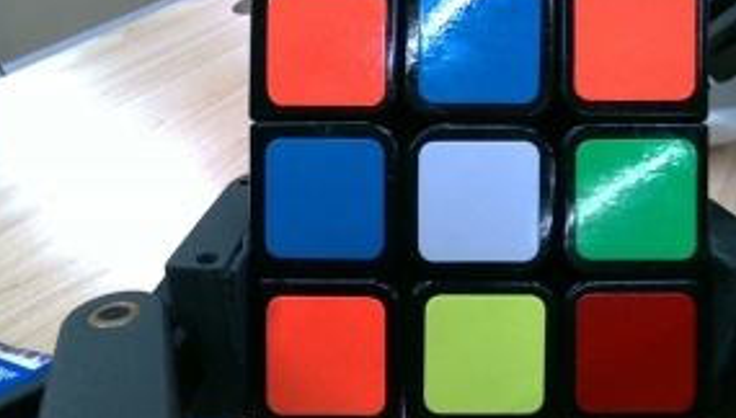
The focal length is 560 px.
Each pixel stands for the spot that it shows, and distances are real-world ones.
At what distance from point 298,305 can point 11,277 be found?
0.719 ft

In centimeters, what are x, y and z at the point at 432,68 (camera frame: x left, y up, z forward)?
(-0.9, 1.9, 7.5)

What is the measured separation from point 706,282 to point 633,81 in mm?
29

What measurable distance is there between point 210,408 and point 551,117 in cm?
6.1

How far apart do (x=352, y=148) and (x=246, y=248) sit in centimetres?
2.1

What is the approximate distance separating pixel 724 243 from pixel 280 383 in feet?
0.211

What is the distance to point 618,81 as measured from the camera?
2.81 inches

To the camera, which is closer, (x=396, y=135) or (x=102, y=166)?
(x=396, y=135)

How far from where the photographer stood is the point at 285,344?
78 mm

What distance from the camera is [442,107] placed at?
0.245 feet

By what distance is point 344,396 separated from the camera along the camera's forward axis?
0.077 m

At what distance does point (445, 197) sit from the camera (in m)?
0.075

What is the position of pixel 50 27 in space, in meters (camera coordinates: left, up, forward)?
(0.804, 0.463, 1.441)

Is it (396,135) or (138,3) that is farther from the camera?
(138,3)

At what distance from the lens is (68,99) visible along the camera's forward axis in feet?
1.233

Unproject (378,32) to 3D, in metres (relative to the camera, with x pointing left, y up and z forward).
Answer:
(-0.001, 0.024, 0.075)

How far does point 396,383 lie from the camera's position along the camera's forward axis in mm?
77

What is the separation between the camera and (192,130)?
0.315m

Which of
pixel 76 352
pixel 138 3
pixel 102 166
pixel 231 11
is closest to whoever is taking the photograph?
pixel 76 352

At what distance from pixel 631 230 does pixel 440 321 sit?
0.093ft

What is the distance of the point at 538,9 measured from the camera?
73 millimetres

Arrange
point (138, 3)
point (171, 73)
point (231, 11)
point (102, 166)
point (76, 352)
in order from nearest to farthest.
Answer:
point (76, 352)
point (102, 166)
point (171, 73)
point (231, 11)
point (138, 3)
